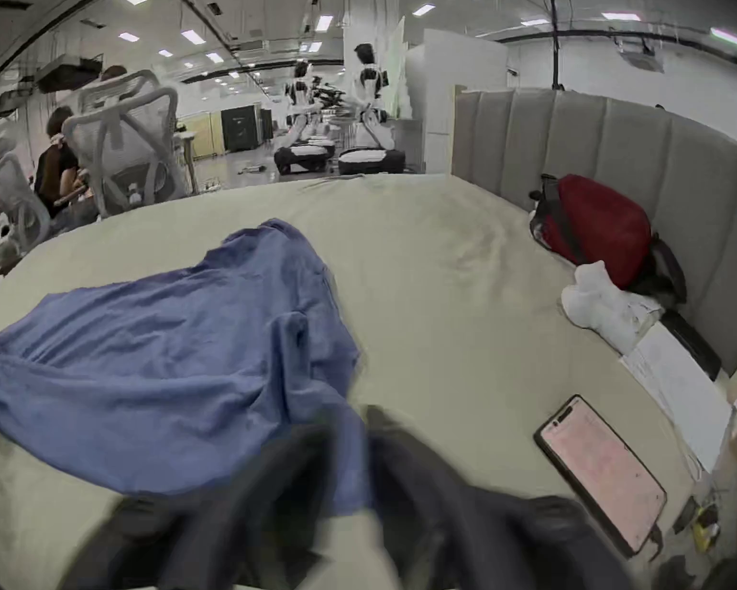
What distance separates the spot at pixel (296, 388) from the spot at pixel (532, 288)? Answer in millimeters.
Answer:
360 mm
Please report the distance between the lens and the spot at pixel (410, 147). Answer in millimeters.
Answer:
3009 mm
Depth to the spot at pixel (532, 173), please. Answer in millimeters.
Answer:
596 mm
From the camera's point of view, how much farther is the spot at pixel (532, 288) than the spot at pixel (296, 388)? Answer in millimeters.
Answer:
200 mm
how far is the spot at pixel (364, 293) from the spot at pixel (371, 232) in real life
Answer in millimeters.
Answer:
194 mm
What depth would a depth sensor at the camera report for the spot at pixel (178, 228)? Answer in millimeters.
Answer:
553 mm
